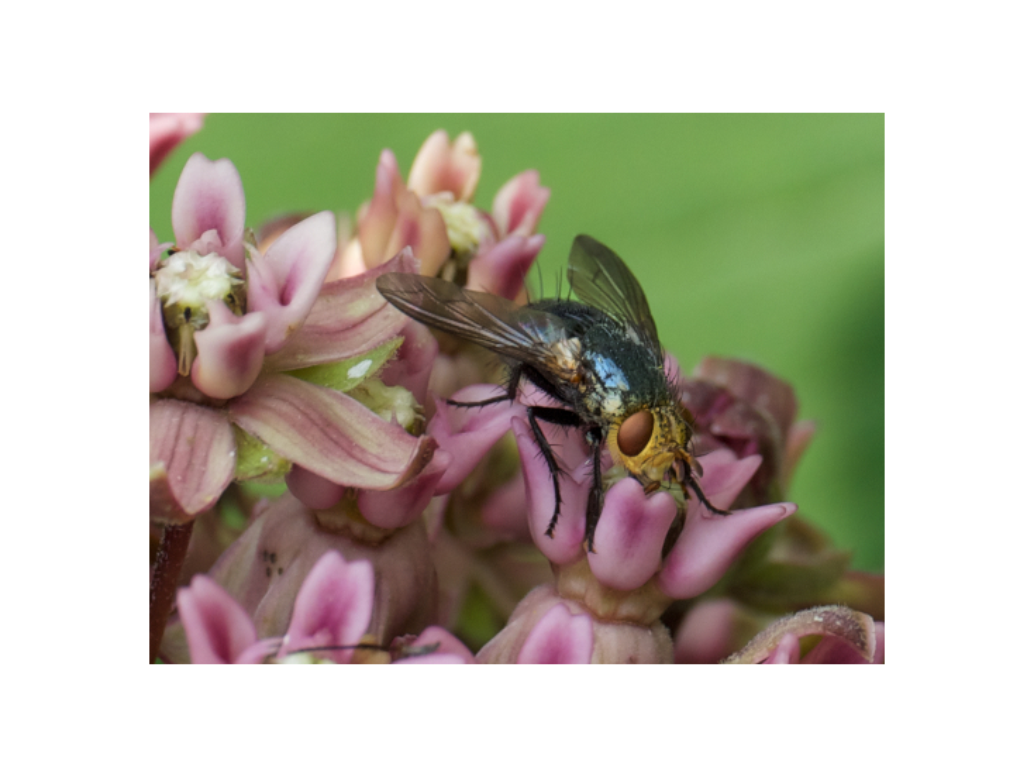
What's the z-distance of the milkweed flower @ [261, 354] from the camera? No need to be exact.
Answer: 4 cm
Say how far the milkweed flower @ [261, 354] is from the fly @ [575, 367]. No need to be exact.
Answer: 1 cm
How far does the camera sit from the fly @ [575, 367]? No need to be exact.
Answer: 5 cm
